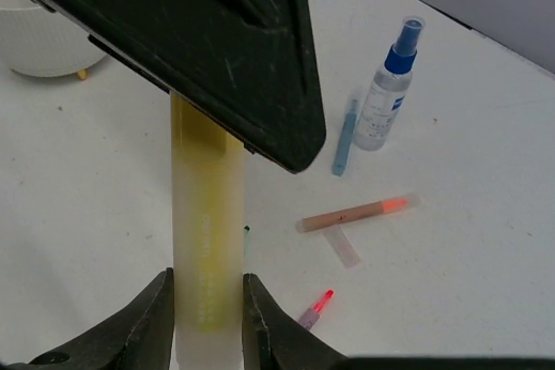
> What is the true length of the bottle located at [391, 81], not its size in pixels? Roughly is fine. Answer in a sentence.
It's 13 centimeters long.
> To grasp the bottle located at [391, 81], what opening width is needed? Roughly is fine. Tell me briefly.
About 3 centimeters, judging by the image.
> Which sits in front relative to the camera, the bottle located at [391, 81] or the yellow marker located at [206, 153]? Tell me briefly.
The yellow marker, it seems.
